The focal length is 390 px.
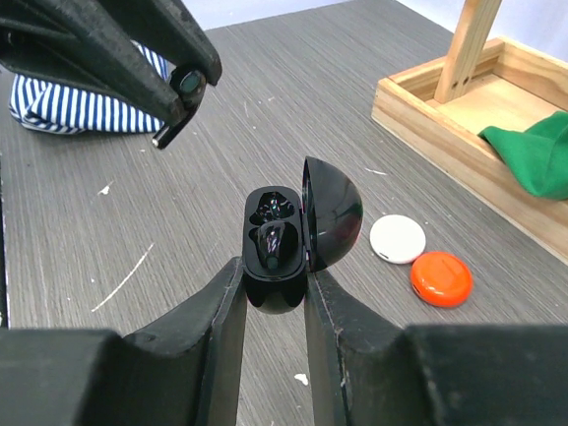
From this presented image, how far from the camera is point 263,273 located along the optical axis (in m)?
0.116

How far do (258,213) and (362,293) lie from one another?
8.48 inches

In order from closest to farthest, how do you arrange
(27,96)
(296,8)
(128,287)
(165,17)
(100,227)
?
(165,17), (128,287), (100,227), (27,96), (296,8)

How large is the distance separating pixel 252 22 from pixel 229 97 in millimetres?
246

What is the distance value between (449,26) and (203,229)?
0.602 metres

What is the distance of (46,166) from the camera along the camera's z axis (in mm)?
428

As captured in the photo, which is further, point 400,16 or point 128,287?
point 400,16

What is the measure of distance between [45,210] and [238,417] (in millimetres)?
283

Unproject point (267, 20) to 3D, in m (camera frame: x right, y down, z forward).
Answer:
(-0.030, -0.343, 0.691)

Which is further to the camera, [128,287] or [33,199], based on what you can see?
[33,199]

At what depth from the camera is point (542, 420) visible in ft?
0.095

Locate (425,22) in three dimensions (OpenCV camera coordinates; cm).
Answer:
(25.2, -34.0, 69.1)

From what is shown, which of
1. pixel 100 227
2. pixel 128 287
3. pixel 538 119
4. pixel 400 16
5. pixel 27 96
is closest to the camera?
pixel 128 287

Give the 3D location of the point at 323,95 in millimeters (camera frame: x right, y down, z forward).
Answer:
(53, -159, 529)

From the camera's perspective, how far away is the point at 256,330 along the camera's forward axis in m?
0.304

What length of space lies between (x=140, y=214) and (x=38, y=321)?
5.02 inches

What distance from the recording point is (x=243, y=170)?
42.7 centimetres

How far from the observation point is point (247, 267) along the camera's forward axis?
0.119m

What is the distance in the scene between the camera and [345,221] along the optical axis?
0.372 ft

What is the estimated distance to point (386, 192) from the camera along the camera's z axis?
16.02 inches

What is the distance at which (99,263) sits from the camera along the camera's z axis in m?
0.344

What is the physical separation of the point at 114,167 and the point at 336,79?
325mm

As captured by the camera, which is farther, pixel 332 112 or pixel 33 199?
pixel 332 112
